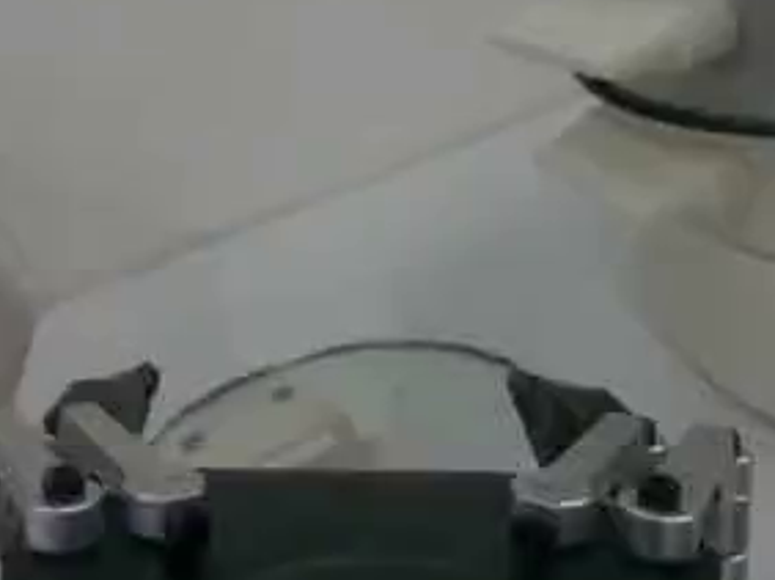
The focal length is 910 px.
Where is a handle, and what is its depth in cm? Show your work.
Location: (611, 28)
Endpoints: (513, 22), (735, 36)
Size in pixels = sqrt((735 - 513)**2 + (36 - 22)**2) = 222 px
True size ~ 7.8 cm
Distance = focal length * true size / size in pixels = 910 * 7.8 / 222 = 32.0 cm
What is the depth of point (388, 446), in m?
0.448
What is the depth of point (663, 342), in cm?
44.5
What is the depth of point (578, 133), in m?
0.381
